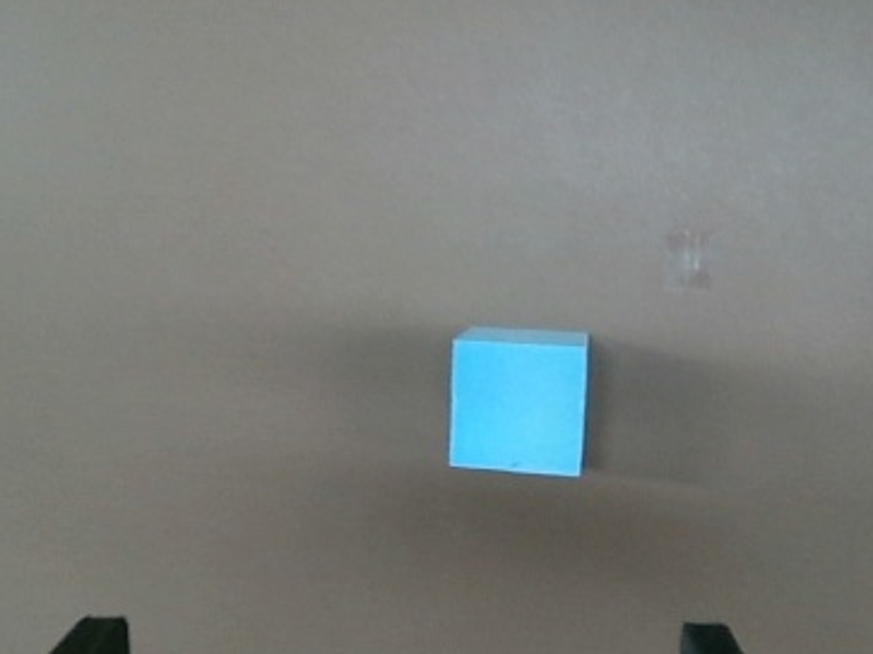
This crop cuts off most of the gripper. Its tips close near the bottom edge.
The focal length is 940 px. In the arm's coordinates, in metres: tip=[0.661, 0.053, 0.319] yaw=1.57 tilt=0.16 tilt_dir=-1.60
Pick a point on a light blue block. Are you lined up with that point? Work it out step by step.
Light blue block: pixel (520, 378)
Where the gripper would land: (541, 365)
Offset right in the picture ~ -0.011 m
Offset up in the picture ~ -0.007 m
Picture right, in the arm's axes = (cos(yaw), sin(yaw)) = (cos(1.57), sin(1.57)) = (0.001, 1.000)
Picture up, in the arm's axes = (-sin(yaw), cos(yaw)) = (-1.000, 0.001)
Move = offset right * picture right + offset up * picture up = -0.011 * (0.001, 1.000) + (-0.007) * (-1.000, 0.001) = (0.007, -0.011) m
Target = tip + move = (0.661, 0.053) + (0.007, -0.011) = (0.668, 0.042) m
Length of the move = sqrt(0.007**2 + (-0.011)**2) = 0.013 m
Lined up (within 0.02 m)? 0.013 < 0.02, so yes
